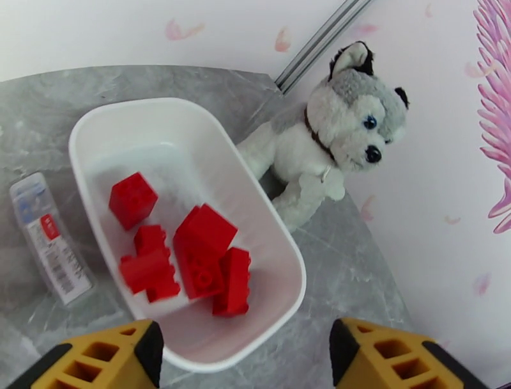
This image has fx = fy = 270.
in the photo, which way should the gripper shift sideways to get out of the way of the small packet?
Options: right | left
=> right
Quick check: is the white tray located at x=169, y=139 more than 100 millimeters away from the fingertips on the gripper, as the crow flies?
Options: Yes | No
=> Yes
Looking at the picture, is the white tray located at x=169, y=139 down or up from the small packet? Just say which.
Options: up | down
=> up
